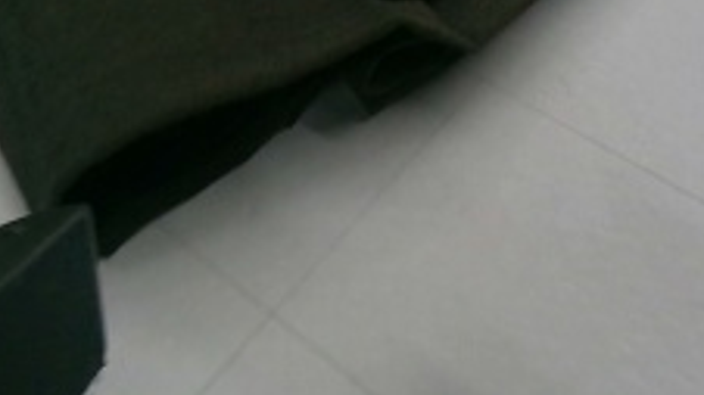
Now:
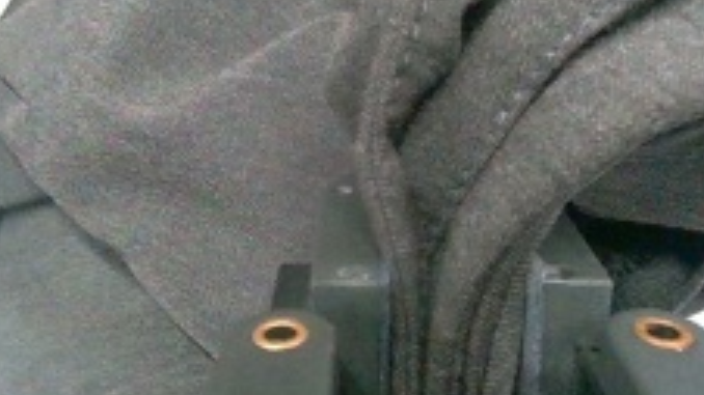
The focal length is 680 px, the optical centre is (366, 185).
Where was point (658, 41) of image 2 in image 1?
out of view
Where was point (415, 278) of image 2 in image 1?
out of view
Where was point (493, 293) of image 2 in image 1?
out of view
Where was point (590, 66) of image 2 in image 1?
out of view
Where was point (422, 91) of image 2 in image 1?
out of view
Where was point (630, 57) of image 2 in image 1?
out of view
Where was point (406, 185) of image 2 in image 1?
out of view
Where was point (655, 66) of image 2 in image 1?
out of view
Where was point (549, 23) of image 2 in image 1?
out of view
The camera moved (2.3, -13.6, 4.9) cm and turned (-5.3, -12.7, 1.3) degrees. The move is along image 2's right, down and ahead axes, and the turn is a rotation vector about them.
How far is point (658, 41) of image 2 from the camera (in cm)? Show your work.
Match in image 1: out of view, so can't triangulate
Estimated depth ≈ 7.1 cm
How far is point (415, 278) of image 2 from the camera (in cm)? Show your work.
Match in image 1: out of view, so can't triangulate
Estimated depth ≈ 8.2 cm
